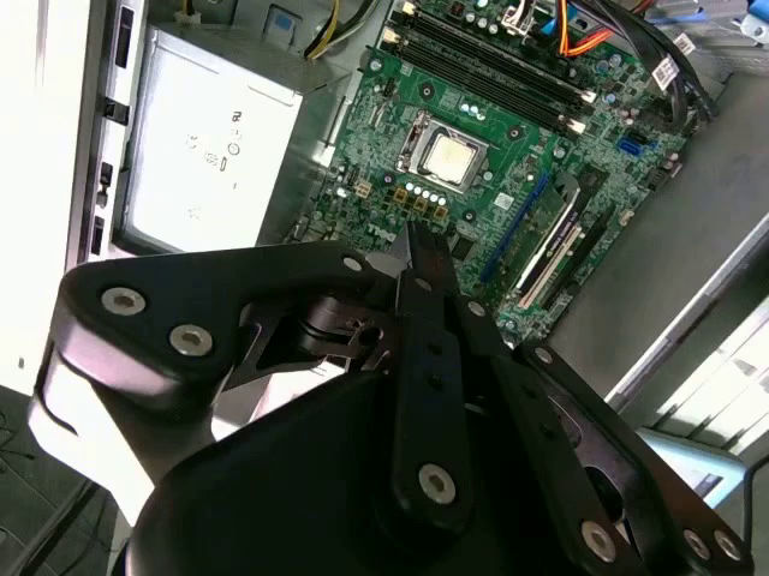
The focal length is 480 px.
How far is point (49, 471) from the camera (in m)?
2.010
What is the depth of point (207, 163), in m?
0.260
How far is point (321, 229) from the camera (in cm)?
42.7
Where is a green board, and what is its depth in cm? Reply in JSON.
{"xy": [364, 216], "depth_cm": 41.5}
